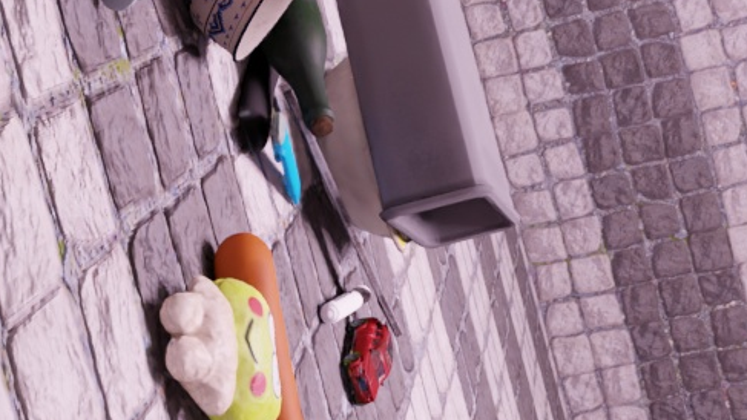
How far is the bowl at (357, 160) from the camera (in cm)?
131.2
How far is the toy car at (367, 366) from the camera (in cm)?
119.5
